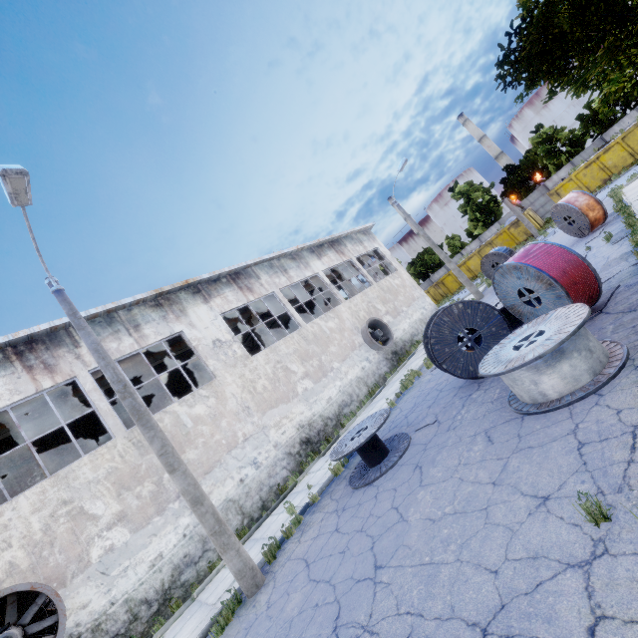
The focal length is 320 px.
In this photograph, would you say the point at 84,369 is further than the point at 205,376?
No

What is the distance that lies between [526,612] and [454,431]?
4.29 metres

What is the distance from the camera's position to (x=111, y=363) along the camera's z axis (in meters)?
7.79

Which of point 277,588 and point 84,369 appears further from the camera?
point 84,369

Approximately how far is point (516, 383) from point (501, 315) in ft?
10.3

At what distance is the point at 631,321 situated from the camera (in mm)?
5844

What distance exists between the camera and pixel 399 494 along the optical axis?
624 cm

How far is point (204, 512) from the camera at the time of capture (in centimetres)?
709

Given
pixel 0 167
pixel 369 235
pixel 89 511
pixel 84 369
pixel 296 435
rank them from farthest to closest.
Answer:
pixel 369 235
pixel 296 435
pixel 84 369
pixel 89 511
pixel 0 167

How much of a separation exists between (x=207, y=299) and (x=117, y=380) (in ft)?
27.2

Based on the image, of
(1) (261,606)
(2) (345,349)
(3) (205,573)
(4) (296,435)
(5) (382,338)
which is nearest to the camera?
(1) (261,606)

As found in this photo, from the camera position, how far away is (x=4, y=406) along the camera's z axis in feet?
32.2

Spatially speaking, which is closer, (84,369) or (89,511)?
(89,511)

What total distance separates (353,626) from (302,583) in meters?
2.11

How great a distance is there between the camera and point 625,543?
278cm

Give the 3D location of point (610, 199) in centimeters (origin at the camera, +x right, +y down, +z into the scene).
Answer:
(1781, -728, 1948)

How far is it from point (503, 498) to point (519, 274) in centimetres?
534

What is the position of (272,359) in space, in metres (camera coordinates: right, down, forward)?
(-2.27, 1.98, 15.62)

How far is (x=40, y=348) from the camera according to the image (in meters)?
11.0

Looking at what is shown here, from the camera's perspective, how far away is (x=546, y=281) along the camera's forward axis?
7031mm

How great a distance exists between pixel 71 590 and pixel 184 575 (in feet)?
9.48

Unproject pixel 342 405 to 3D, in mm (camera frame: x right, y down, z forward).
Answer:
(1197, 4405, 16297)

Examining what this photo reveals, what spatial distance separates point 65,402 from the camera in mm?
12977
